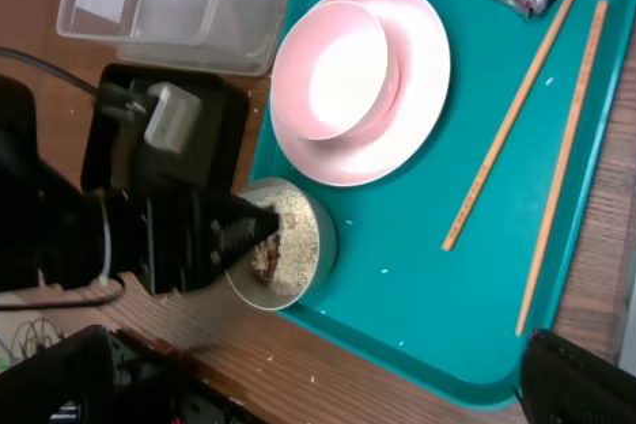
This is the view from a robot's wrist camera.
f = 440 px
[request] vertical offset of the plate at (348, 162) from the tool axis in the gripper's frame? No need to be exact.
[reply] down 7 centimetres
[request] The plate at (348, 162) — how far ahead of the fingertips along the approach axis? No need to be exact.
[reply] about 30 centimetres
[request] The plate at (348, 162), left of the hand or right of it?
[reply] right
